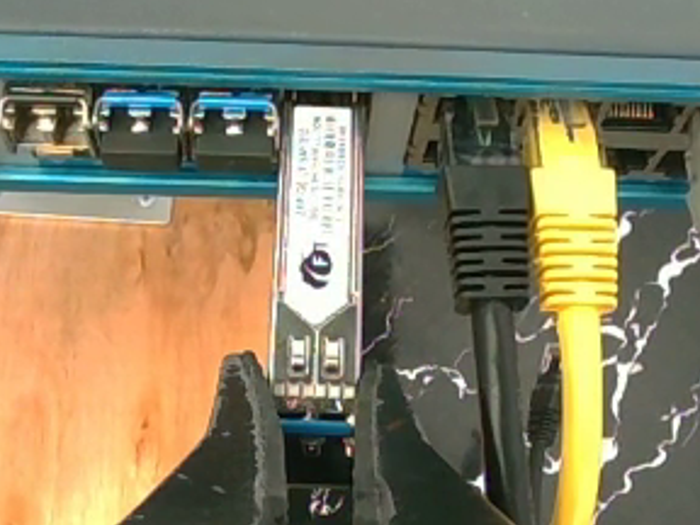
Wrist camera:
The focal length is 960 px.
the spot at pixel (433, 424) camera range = 45.5 centimetres
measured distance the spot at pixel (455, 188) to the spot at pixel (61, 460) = 32.0 centimetres
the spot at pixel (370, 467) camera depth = 10.2 centimetres
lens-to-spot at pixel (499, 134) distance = 15.3 centimetres
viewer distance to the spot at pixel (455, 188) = 14.7 centimetres
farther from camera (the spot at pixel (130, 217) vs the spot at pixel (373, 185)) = the spot at pixel (130, 217)
